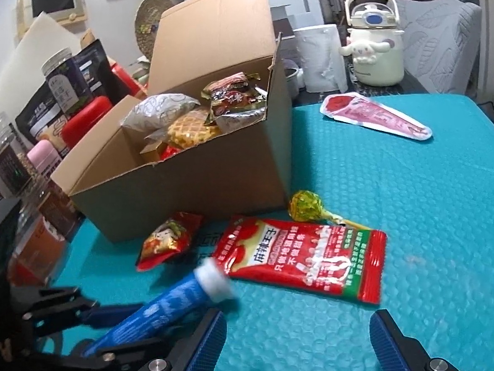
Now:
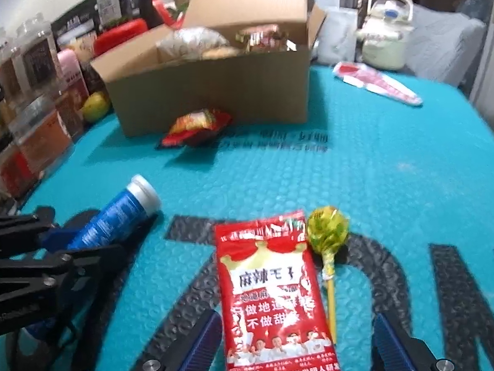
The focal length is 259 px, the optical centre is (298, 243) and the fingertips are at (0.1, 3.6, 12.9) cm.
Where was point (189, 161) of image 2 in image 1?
[170, 284]
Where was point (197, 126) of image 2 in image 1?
[165, 249]
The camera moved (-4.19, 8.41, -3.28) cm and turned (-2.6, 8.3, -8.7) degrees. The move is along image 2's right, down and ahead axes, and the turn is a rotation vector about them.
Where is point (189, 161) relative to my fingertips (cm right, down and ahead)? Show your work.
In image 1: (170, 284)
Lens distortion: too large to triangulate
Depth ≈ 21.8 cm
Right of the camera ≈ -10.2 cm
Down from the camera ≈ -7.7 cm
Offset = (right, down, depth) − fingertips = (-10.2, -7.7, 21.8) − (0.1, 3.6, 12.9) = (-10.3, -11.3, 8.9) cm
Would the fingertips close on that exact spot? no
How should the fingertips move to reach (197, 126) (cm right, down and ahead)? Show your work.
In image 1: (165, 249)
Lens distortion: too large to triangulate
Depth ≈ 19.9 cm
Right of the camera ≈ -8.9 cm
Down from the camera ≈ -10.3 cm
Offset = (right, down, depth) − fingertips = (-8.9, -10.3, 19.9) − (0.1, 3.6, 12.9) = (-9.0, -13.9, 7.0) cm
Would the fingertips close on that exact spot? no
